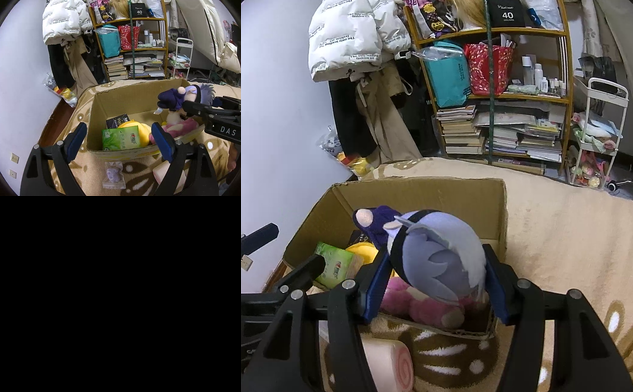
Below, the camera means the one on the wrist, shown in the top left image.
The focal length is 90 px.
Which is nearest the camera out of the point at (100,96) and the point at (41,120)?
point at (100,96)

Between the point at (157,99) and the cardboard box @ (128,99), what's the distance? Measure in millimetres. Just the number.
86

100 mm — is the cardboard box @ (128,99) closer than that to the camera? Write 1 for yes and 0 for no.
0

